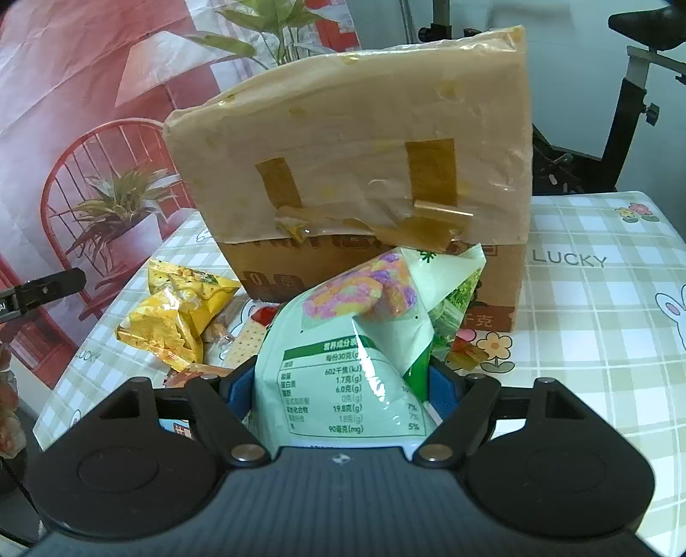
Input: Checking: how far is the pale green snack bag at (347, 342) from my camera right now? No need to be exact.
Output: approximately 100 mm
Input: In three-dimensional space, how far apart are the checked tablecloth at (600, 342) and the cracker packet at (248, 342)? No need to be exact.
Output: approximately 332 mm
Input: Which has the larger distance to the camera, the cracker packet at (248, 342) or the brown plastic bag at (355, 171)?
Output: the cracker packet
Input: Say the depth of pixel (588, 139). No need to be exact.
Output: approximately 796 mm
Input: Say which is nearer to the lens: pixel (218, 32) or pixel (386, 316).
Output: pixel (386, 316)
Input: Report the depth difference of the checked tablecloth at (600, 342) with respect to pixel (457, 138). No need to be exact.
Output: approximately 49 mm
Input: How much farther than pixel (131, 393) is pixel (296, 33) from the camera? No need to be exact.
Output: approximately 543 mm
